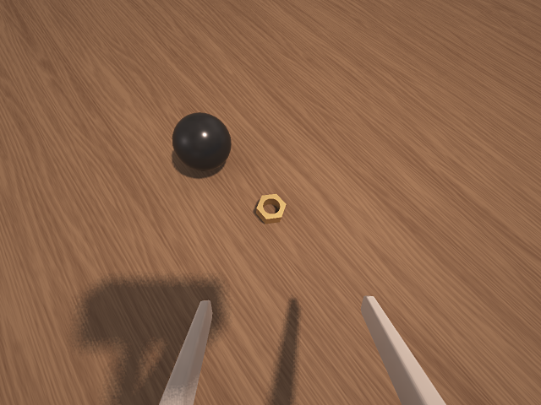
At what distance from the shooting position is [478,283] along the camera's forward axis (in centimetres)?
17.0

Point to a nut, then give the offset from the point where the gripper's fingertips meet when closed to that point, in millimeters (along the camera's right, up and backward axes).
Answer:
(273, 202), offset (-5, 41, -85)

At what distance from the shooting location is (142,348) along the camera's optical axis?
5.30 inches

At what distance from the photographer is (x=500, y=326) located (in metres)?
0.158

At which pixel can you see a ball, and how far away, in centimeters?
[201, 142], 15.6 centimeters

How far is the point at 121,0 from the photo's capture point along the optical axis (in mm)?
286

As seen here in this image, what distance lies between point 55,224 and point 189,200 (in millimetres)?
90

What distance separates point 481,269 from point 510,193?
0.088 metres

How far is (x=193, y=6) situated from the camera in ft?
0.964

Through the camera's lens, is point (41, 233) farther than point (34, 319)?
Yes

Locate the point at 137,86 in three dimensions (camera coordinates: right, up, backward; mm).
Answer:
(-129, 112, -225)

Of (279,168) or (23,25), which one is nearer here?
(279,168)

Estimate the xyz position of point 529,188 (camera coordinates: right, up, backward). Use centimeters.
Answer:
(23.7, 1.3, -21.3)

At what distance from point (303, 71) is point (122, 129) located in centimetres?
19.2

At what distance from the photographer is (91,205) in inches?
6.66

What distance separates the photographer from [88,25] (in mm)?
259

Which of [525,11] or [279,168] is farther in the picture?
[525,11]

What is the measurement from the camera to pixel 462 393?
0.139 metres

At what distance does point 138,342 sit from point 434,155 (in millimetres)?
278
